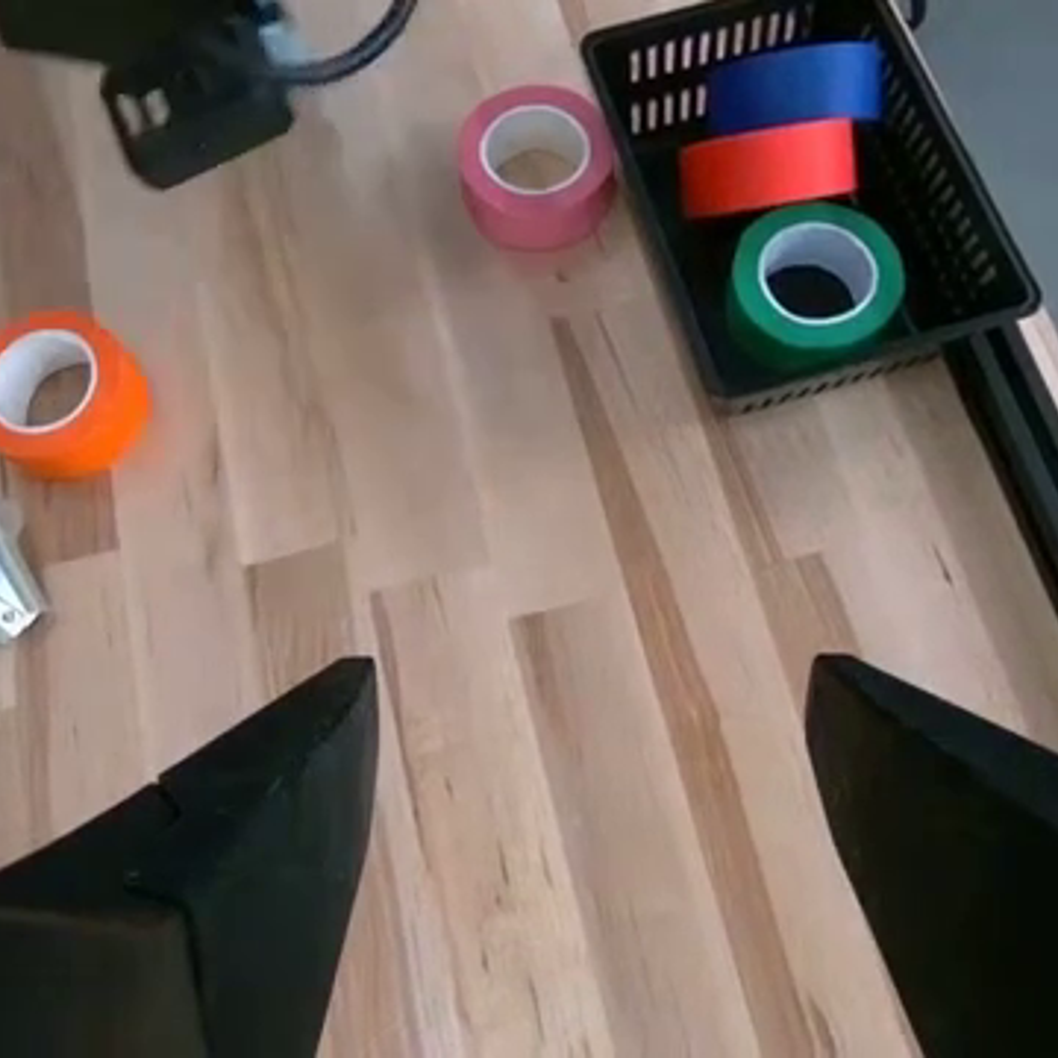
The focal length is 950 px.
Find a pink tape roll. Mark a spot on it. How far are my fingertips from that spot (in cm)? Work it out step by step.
Where the fingertips would meet: at (606, 691), depth ≈ 10.9 cm
Pink tape roll: at (536, 119), depth ≈ 38.1 cm
Forward = object depth − fingertip depth = 38.1 − 10.9 = 27.2 cm
Right of the fingertips ≈ -0.2 cm
Down from the fingertips ≈ -18.4 cm
Total distance = √(forward² + right² + down²) = √(27.2² + (-0.2)² + (-18.4)²) = 32.8 cm
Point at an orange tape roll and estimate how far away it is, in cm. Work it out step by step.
Location: (72, 445)
Opposite edges: (1, 452), (115, 338)
Size in pixels = √((115 − 1)² + (452 − 338)²) = 161 px
Actual size ≈ 5.9 cm
Distance from the camera = focal length × actual size ÷ size in pixels = 950 × 5.9 ÷ 161 = 34.8 cm
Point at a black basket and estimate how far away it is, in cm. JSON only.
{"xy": [974, 292], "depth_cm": 32.8}
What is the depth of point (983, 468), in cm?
34.5
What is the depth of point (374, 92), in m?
0.415
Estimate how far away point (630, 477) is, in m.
0.353
